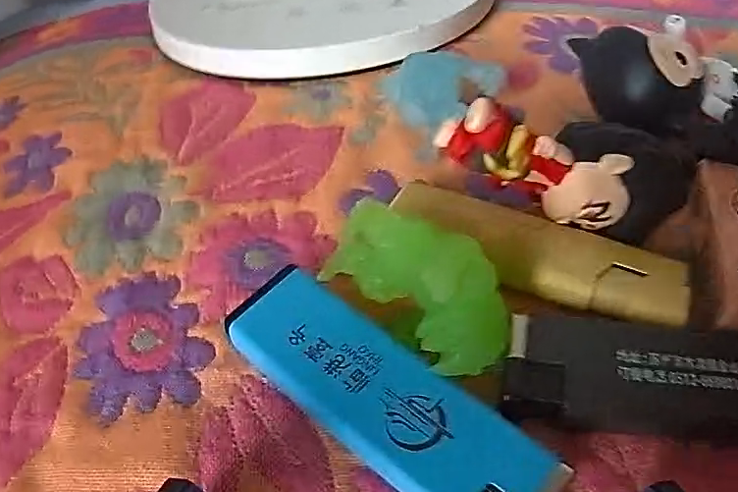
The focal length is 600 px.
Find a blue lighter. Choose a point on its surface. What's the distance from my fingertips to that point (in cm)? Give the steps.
Where the fingertips would meet: at (415, 480), depth ≈ 13.1 cm
Blue lighter: at (395, 414), depth ≈ 11.8 cm
Forward = object depth − fingertip depth = 11.8 − 13.1 = -1.3 cm
Right of the fingertips ≈ -0.4 cm
Down from the fingertips ≈ -1.7 cm
Straight-line distance = √(forward² + right² + down²) = √((-1.3)² + (-0.4)² + (-1.7)²) = 2.2 cm
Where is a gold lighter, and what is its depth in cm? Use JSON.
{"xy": [552, 257], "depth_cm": 14.2}
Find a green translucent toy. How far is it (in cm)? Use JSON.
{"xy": [434, 287], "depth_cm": 12.7}
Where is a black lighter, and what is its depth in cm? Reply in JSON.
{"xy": [679, 385], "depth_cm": 12.2}
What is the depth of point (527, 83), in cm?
20.3
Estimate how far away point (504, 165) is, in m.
0.135
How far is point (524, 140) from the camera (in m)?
0.130
